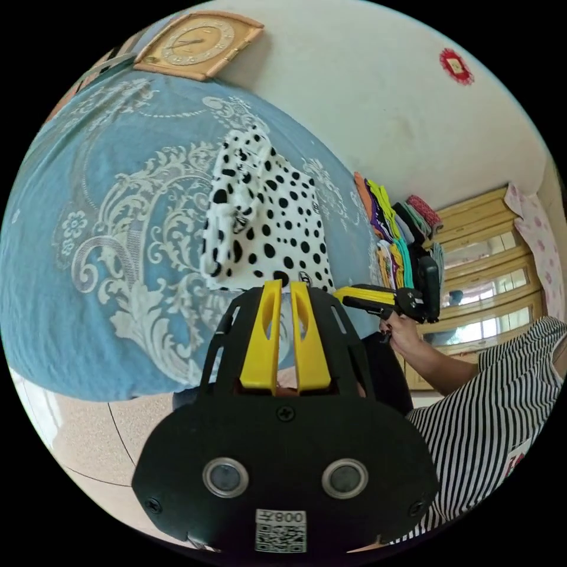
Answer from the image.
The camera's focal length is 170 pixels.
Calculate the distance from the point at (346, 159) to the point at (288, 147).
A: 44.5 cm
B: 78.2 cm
B: 78.2 cm
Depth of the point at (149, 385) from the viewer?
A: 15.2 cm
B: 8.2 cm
A: 15.2 cm
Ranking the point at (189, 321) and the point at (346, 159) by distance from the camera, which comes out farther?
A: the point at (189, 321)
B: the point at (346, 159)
B: the point at (346, 159)
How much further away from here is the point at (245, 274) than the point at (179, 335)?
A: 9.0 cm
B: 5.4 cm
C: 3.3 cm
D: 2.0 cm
A: 9.0 cm
